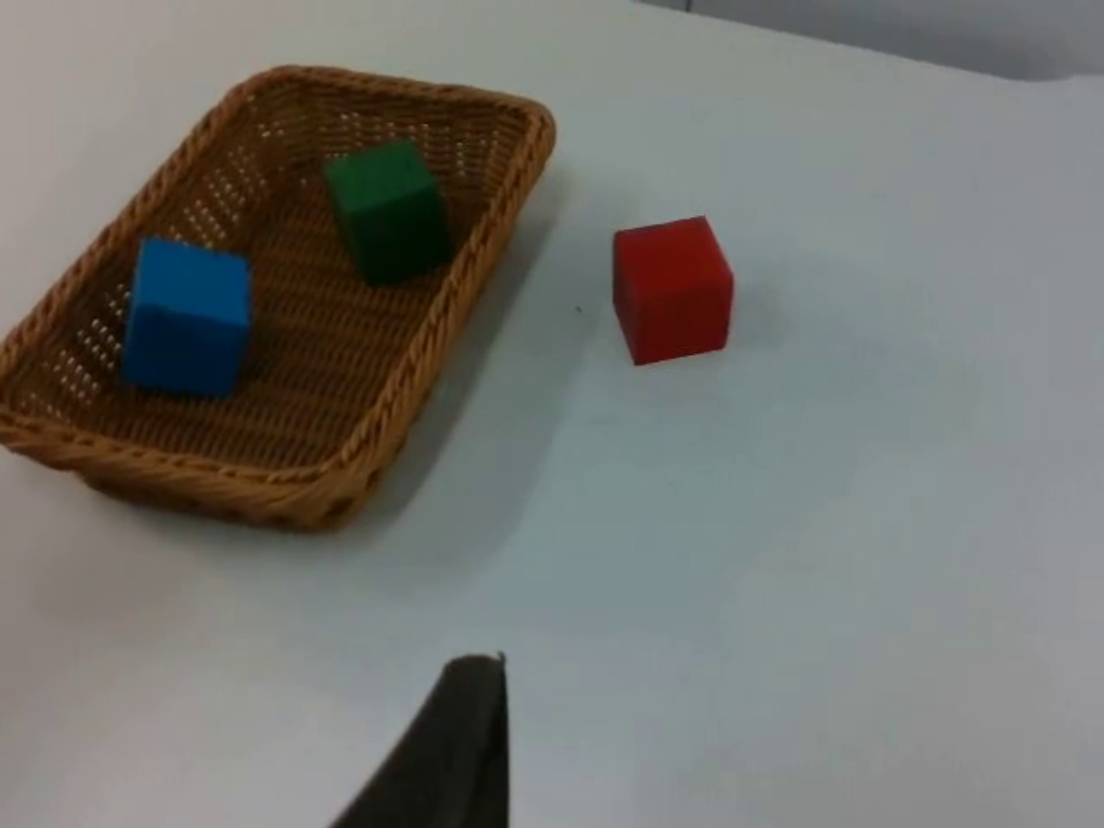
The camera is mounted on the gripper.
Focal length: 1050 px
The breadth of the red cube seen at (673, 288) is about 62 mm.
